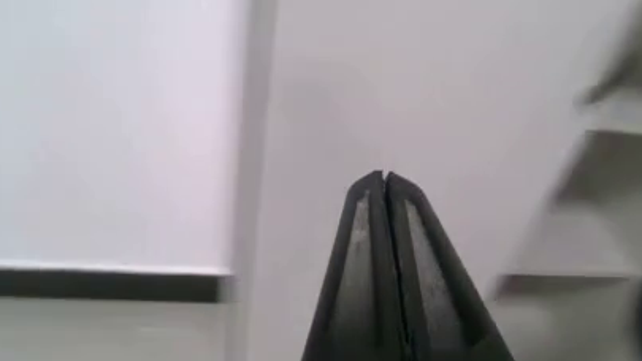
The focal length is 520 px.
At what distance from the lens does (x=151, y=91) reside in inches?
18.78

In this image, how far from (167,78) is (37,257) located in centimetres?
24.4

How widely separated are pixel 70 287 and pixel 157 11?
1.056 feet

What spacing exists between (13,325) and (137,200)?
224mm

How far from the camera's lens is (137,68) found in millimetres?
465

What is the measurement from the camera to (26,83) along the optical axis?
45.6 cm

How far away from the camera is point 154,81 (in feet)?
1.553

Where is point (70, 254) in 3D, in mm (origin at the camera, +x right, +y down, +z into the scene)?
(-266, 78, 549)

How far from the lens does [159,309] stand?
614 mm

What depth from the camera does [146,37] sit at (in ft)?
1.488

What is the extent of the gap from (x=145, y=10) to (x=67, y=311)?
1.160 feet

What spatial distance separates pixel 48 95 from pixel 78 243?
161mm

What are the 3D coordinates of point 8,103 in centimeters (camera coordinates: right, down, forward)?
(-27.3, -6.7, 46.1)

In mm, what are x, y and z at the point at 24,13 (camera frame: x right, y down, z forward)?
(-239, -134, 430)

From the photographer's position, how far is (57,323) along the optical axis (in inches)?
23.42

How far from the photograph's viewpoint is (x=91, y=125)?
1.588 feet

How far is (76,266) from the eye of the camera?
0.558 m
